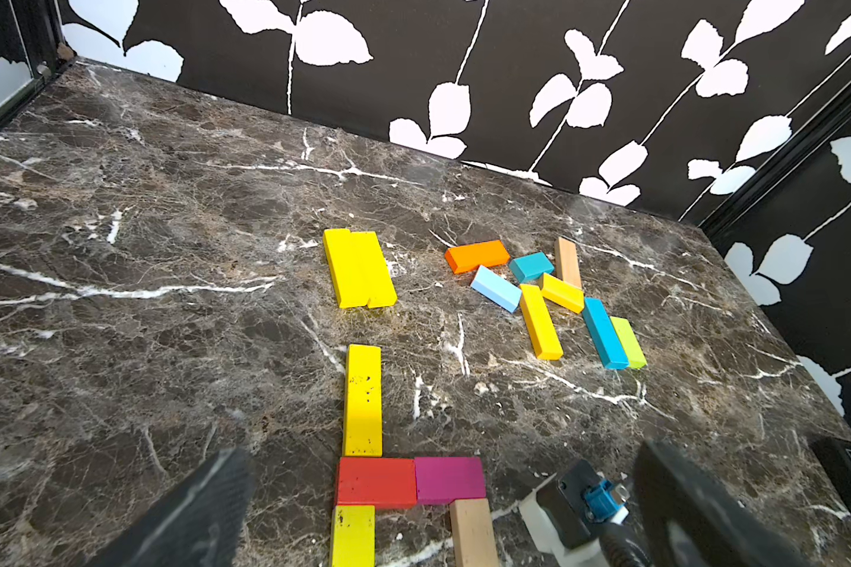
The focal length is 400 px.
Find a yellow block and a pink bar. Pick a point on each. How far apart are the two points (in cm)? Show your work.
Yellow block: at (538, 321), depth ≈ 47.7 cm
Pink bar: at (451, 477), depth ≈ 32.3 cm
Offset in the image plane ≈ 14.0 cm
Depth offset = 47.7 − 32.3 = 15.4 cm
Straight-line distance = √(offset in the image plane² + depth offset²) = √(14.0² + 15.4²) = 20.8 cm
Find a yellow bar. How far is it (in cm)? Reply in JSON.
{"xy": [364, 358], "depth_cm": 36.3}
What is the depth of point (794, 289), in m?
0.746
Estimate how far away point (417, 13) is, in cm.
55.3
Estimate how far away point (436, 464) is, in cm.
32.5
